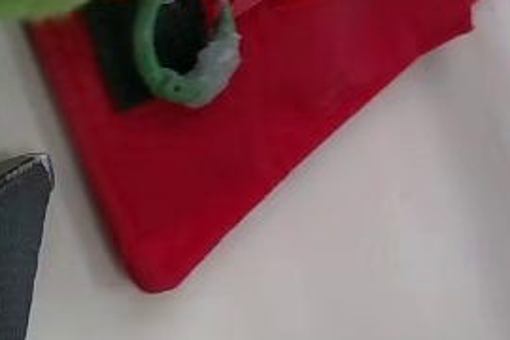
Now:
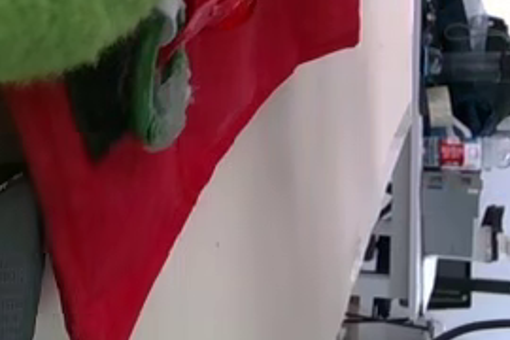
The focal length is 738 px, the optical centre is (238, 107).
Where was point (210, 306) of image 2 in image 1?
[422, 259]
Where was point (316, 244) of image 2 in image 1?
out of view
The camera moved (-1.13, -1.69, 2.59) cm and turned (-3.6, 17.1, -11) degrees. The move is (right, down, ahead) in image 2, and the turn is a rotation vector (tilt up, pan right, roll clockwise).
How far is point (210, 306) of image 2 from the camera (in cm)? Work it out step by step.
In image 1: (422, 259)
Lens distortion: small
With the camera's turn undone = (422, 259) rotated by (3.6, -17.1, 11) degrees = (172, 219)
Disparity in y = 219 - 306 = -87 px
Pixels from centre = 219 - 107 = 112 px
Depth = (focal length * move down - pixels from centre * move ahead) / disparity = (738 * (-1.69) - 112 * 2.59) / (-87) = (-1247.22 - 290.08) / (-87) = -1537.3 / (-87) = 17.7 cm
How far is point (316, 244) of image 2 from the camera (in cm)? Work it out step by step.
In image 1: out of view, so can't triangulate
Depth by eye ≈ 28.5 cm
